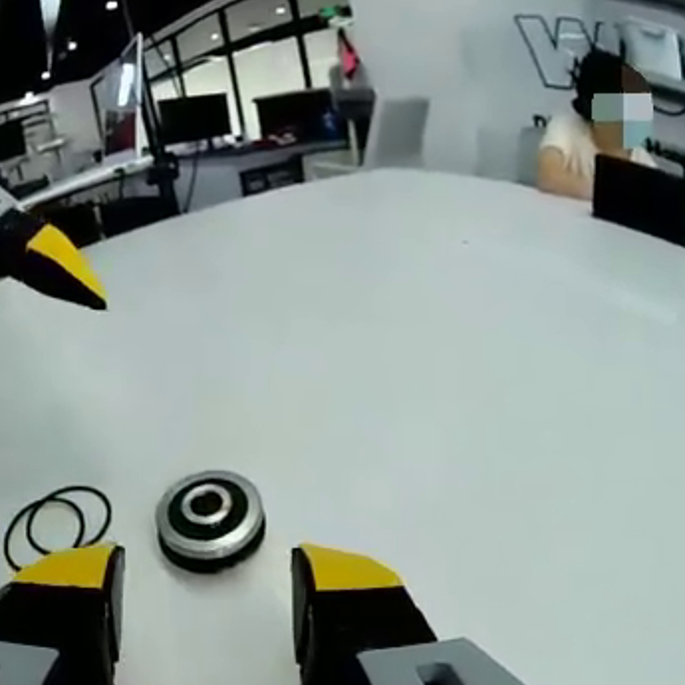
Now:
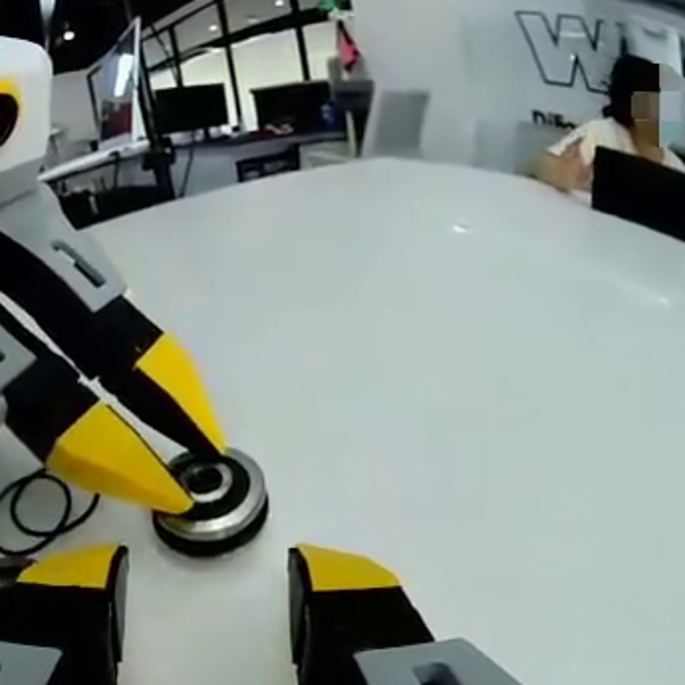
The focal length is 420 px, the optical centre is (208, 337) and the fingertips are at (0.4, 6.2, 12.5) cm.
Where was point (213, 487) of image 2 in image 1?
[214, 510]
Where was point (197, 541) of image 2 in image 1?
[198, 558]
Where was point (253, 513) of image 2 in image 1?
[251, 532]
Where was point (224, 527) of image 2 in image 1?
[224, 546]
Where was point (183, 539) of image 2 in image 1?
[185, 556]
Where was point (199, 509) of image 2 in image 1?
[201, 529]
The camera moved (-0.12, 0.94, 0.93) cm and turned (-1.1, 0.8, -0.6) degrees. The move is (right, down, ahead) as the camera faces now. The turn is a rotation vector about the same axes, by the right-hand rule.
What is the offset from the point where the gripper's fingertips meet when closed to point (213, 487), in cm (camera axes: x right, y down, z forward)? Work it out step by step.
Match in image 1: (214, 510)
Lens distortion: too large to triangulate
Depth by eye ≈ 14.2 cm
Right of the camera ≈ 0.2 cm
Down from the camera ≈ 5.3 cm
Offset = (right, down, depth) - fingertips = (0.2, 5.3, 14.2) - (0.4, 6.2, 12.5) = (-0.2, -0.9, 1.7) cm
If I closed now, would that point be between the fingertips? no
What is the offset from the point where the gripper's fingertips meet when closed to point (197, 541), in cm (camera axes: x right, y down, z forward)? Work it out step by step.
Match in image 1: (198, 558)
Lens distortion: too large to triangulate
Depth by eye ≈ 13.1 cm
Right of the camera ≈ -0.4 cm
Down from the camera ≈ 6.9 cm
Offset = (right, down, depth) - fingertips = (-0.4, 6.9, 13.1) - (0.4, 6.2, 12.5) = (-0.8, 0.7, 0.6) cm
If I closed now, would that point be between the fingertips? maybe
